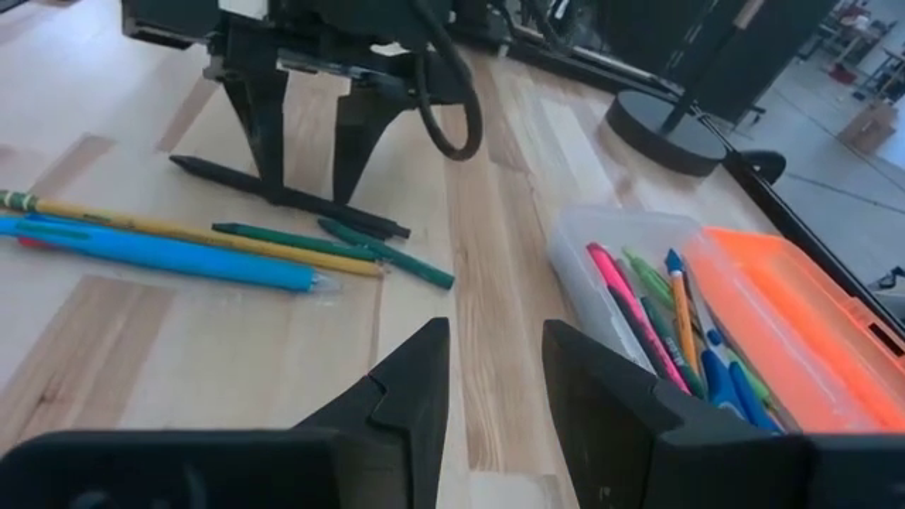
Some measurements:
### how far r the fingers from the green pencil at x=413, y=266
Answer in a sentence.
The straight-line distance between the gripper tips and the green pencil at x=413, y=266 is 167 mm.

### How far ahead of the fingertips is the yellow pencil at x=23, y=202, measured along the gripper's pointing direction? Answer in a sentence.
The along-axis distance from the fingertips to the yellow pencil at x=23, y=202 works out to 111 mm.

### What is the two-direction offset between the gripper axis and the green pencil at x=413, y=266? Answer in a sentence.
To line the gripper up with the green pencil at x=413, y=266 in its own frame, it should move 34 mm to the left and 44 mm down.

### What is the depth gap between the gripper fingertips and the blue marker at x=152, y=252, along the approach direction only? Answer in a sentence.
In the pointing direction, the distance still to close between the jaws and the blue marker at x=152, y=252 is 103 mm.

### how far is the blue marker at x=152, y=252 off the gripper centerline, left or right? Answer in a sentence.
Compared with the fingertips, the blue marker at x=152, y=252 sits off to the side by 150 mm to the left.

